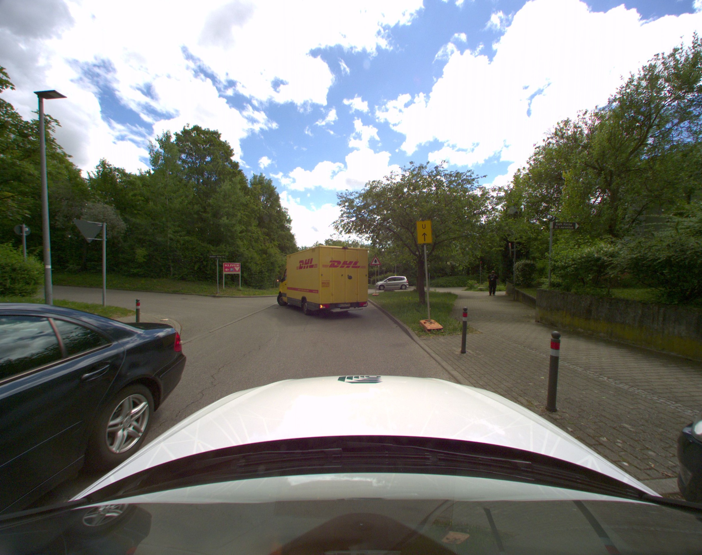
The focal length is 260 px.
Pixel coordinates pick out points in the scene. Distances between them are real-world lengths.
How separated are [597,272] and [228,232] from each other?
854 inches

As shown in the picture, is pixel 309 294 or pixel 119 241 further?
pixel 119 241

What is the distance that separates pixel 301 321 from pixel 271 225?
2328 cm

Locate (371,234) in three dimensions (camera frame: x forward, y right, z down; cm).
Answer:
(1222, 72, -189)

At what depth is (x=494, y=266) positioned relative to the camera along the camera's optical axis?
36.3 metres

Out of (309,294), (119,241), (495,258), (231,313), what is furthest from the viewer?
(495,258)

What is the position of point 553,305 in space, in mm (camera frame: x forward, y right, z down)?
(7290, 5496, 809)

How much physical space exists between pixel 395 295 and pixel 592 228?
1161cm

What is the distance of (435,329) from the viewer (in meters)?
6.85

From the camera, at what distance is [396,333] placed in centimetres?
716

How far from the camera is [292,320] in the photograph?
954 centimetres

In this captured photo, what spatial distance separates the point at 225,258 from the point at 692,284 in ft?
67.8

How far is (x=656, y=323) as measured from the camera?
194 inches

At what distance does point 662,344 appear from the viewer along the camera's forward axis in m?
4.86

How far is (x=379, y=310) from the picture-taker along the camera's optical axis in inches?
463

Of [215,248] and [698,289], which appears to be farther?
[215,248]

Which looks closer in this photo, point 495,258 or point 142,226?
point 142,226

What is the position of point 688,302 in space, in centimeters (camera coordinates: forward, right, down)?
(471, 597, 47)

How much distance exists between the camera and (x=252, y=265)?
868 inches

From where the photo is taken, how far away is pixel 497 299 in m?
15.4

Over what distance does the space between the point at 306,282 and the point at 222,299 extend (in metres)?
9.75

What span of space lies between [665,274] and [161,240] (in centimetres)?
2295

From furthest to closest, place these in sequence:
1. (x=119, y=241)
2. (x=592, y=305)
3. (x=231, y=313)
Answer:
(x=119, y=241)
(x=231, y=313)
(x=592, y=305)
